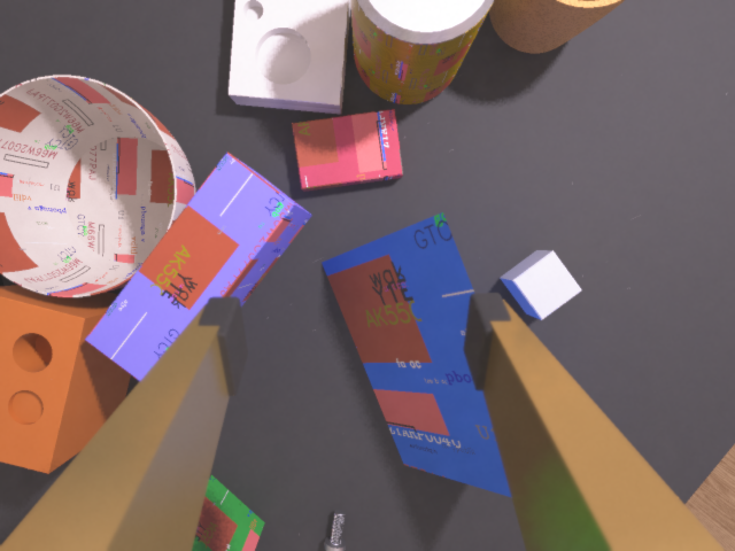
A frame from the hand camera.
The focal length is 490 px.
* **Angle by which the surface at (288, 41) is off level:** 0°
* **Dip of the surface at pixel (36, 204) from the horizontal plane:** 71°
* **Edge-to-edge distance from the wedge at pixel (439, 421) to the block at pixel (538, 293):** 4.0 centimetres
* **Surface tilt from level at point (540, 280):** 0°
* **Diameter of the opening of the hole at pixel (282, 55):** 3.6 centimetres
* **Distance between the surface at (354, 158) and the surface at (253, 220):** 9.9 centimetres
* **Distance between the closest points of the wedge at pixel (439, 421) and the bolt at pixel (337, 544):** 5.4 centimetres
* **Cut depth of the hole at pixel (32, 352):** 1.9 centimetres
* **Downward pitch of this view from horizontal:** 87°
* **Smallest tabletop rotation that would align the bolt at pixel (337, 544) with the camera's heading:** 12°
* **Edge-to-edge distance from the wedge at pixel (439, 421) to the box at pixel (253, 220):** 2.6 centimetres
